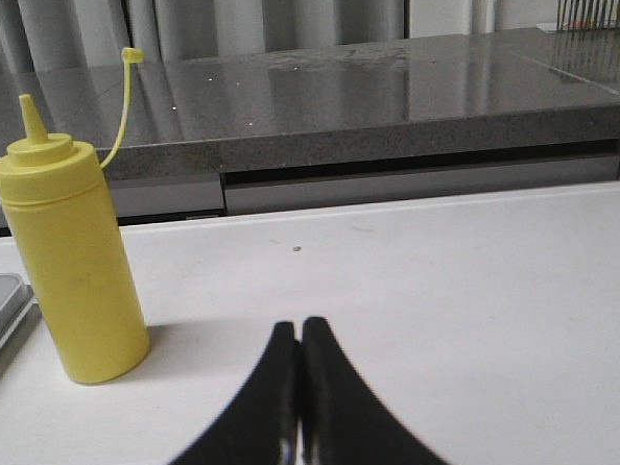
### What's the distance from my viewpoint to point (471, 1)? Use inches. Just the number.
42.1

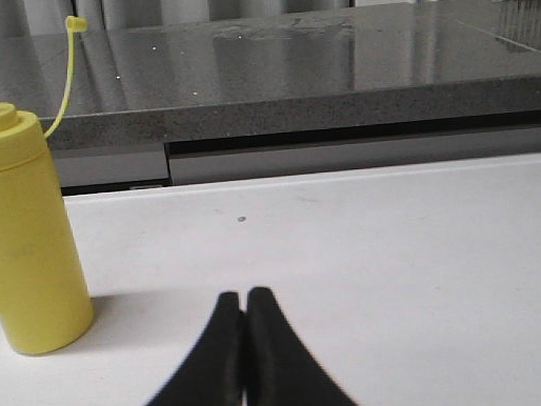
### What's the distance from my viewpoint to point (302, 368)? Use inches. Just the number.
3.2

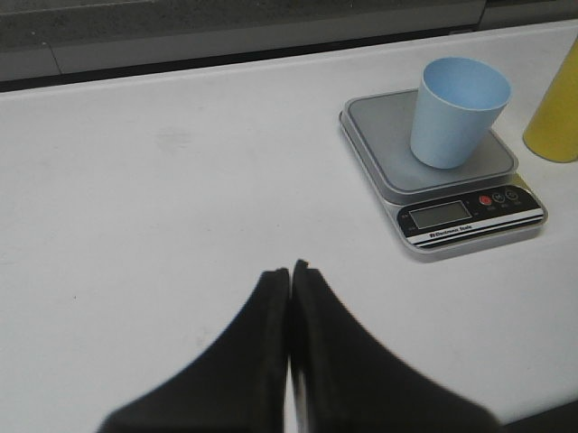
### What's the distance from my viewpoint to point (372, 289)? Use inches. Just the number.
15.2

